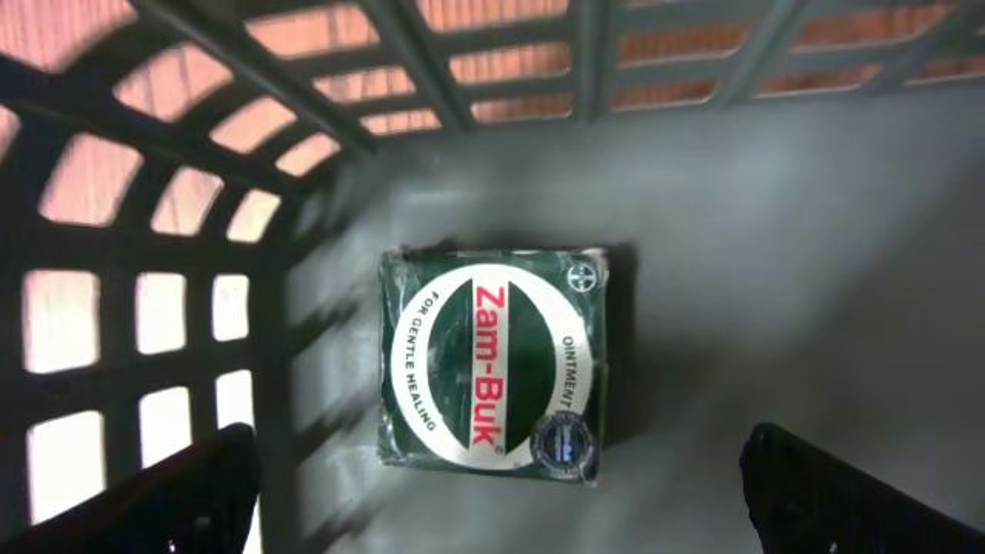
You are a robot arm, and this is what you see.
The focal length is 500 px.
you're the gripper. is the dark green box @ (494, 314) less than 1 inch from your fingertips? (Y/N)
N

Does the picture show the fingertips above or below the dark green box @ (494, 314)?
below

